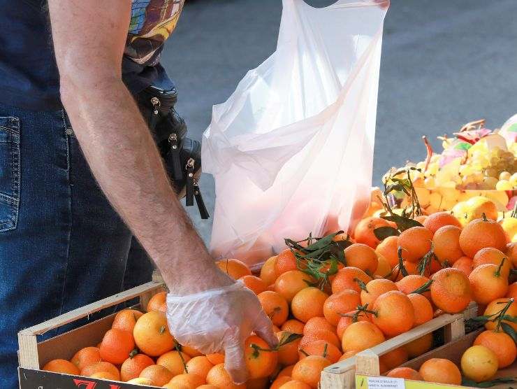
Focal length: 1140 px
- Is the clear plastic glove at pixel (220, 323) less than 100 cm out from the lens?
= nope
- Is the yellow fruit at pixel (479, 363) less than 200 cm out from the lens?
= yep
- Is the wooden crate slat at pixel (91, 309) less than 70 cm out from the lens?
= nope
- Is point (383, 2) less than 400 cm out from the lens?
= yep
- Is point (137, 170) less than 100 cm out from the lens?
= nope
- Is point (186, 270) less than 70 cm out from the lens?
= nope
